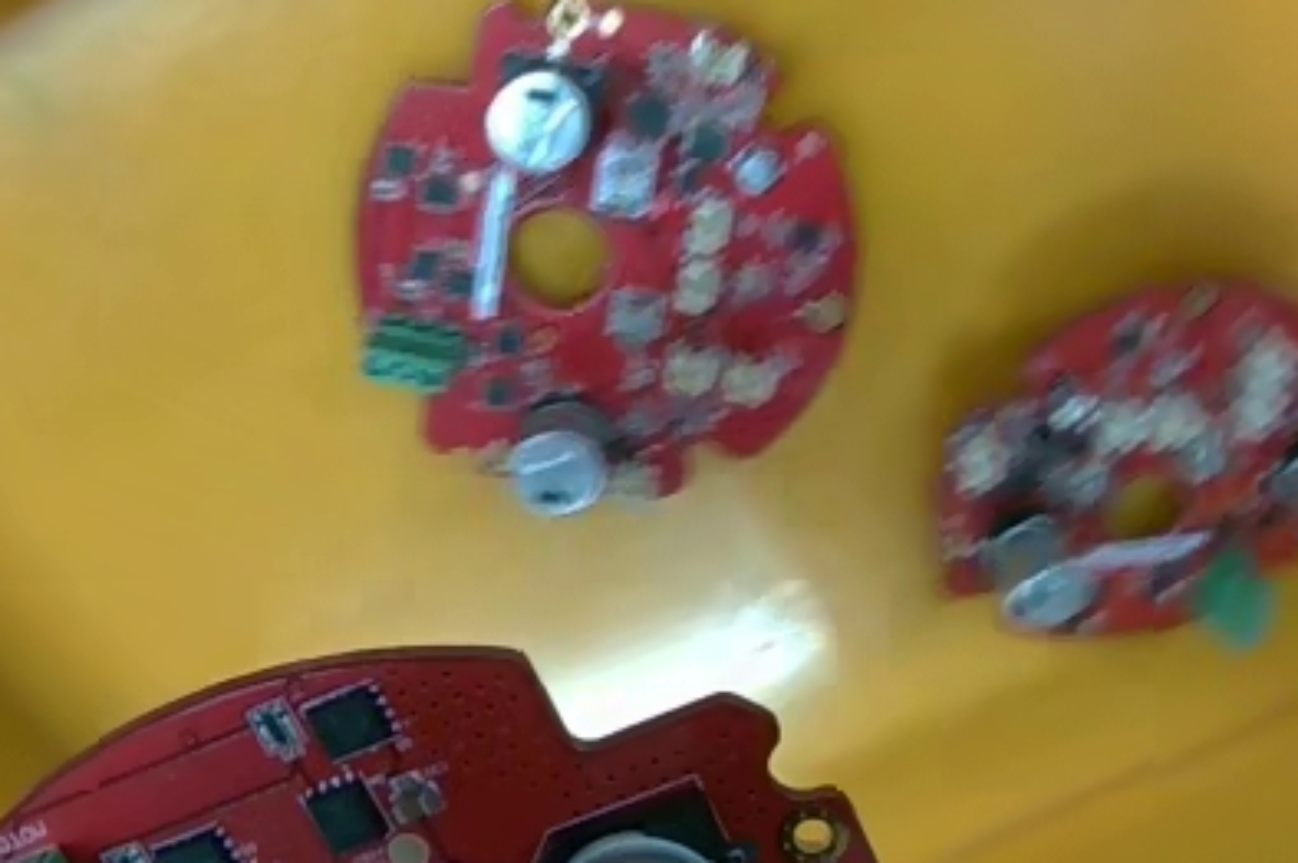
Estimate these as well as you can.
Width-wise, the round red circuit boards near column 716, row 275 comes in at 0.090 meters.
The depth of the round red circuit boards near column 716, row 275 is 0.230 meters.
